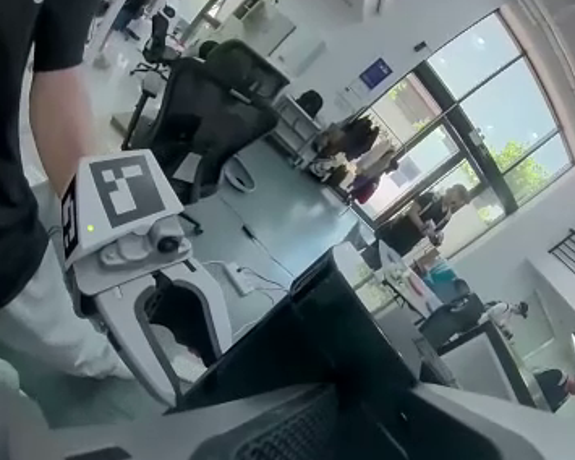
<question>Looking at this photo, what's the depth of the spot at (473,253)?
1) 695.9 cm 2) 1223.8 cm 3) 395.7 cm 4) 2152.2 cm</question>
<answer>3)</answer>
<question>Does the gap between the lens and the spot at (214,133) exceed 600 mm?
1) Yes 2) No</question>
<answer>1)</answer>
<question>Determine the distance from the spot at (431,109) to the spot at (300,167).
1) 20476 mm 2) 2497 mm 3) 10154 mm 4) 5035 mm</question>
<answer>2)</answer>
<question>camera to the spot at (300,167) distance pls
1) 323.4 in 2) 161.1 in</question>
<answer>2)</answer>
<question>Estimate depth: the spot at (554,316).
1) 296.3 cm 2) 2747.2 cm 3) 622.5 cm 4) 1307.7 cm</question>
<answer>1)</answer>
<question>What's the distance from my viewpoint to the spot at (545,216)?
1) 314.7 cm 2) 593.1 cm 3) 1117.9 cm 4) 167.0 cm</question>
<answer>1)</answer>
